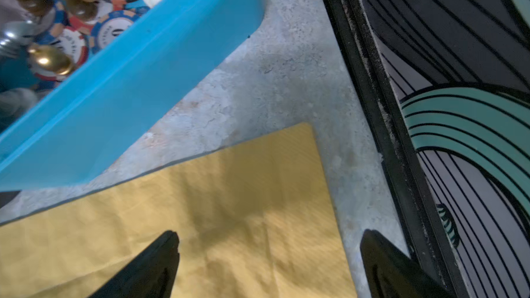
What's the distance from my viewpoint to the yellow cloth near (244, 200)? Report lengths in inches. Return JSON. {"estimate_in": 5}
